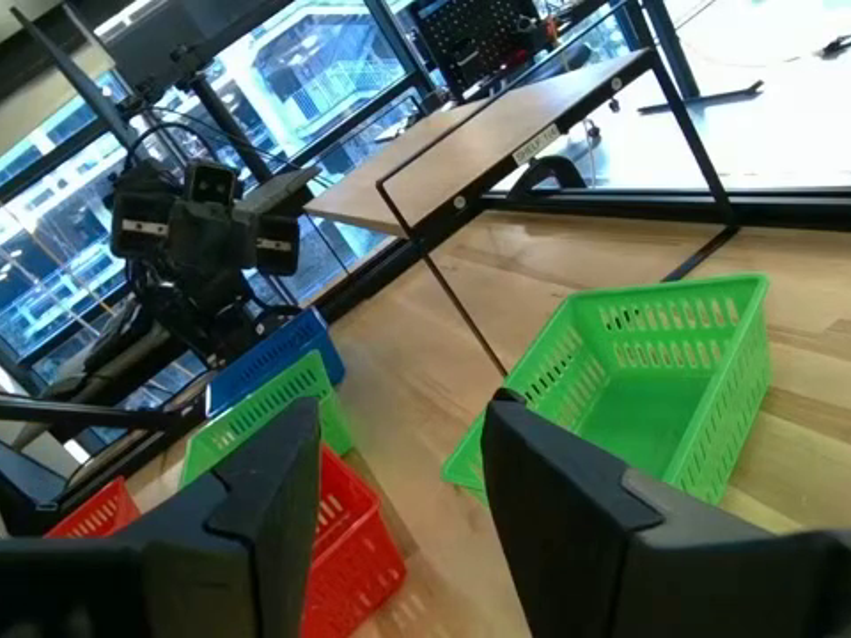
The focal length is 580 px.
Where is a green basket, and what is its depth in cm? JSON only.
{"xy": [642, 371], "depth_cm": 34.7}
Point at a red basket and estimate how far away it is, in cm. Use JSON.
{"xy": [101, 516], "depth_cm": 59.1}
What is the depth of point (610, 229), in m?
0.531
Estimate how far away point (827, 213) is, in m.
0.354
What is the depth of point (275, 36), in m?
3.124
